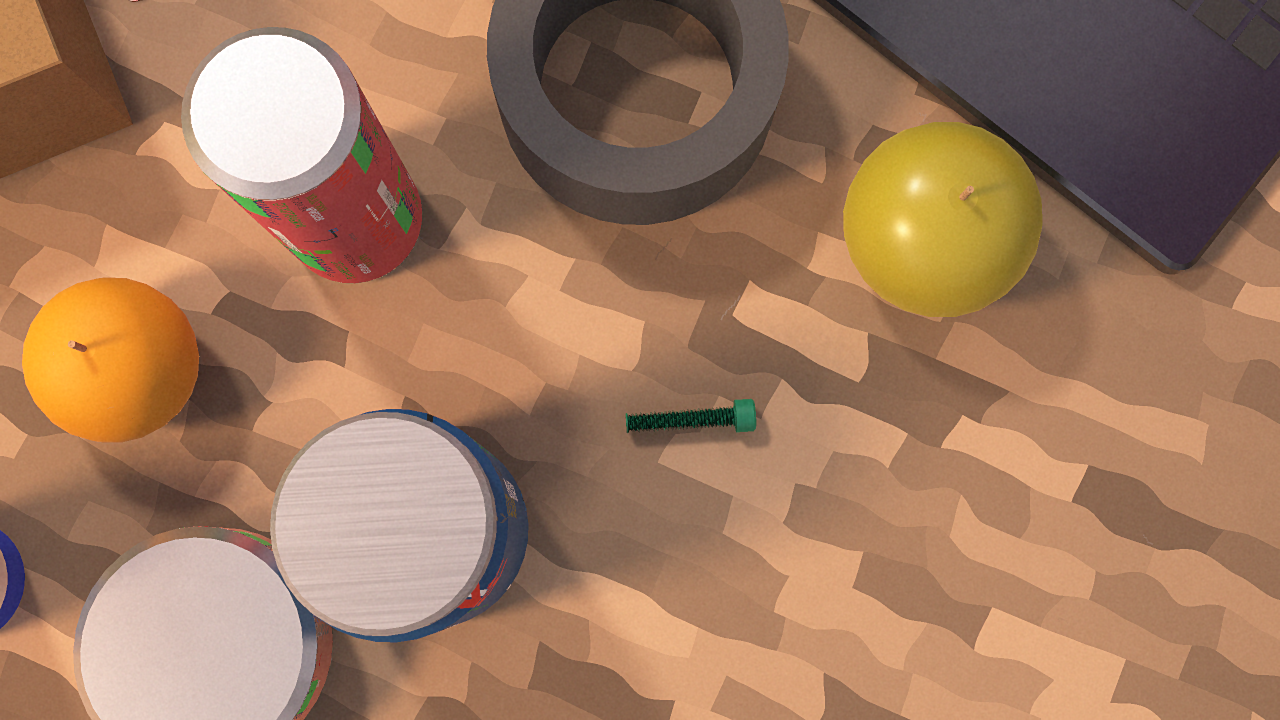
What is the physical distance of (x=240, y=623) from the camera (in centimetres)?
48.4

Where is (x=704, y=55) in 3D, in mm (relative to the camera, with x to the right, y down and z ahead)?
(26, -121, 551)

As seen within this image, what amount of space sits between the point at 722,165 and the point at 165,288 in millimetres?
220

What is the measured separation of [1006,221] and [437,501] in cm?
21.7

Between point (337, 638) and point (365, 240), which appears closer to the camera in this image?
point (365, 240)

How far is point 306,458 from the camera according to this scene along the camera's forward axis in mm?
412

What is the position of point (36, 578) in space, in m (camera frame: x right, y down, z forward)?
(-0.226, 0.082, 0.520)

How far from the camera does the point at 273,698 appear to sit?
480mm

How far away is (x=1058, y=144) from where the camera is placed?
0.535m

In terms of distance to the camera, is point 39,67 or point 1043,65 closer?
point 39,67

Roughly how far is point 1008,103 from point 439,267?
229mm

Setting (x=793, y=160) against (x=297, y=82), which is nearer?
(x=297, y=82)

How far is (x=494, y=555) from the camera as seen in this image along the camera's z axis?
0.426m

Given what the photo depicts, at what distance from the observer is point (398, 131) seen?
1.790 feet

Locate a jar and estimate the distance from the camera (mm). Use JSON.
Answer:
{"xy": [397, 526], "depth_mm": 409}

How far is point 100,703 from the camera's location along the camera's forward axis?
0.480m

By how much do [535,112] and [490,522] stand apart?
16.2cm

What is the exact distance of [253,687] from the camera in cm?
48.1
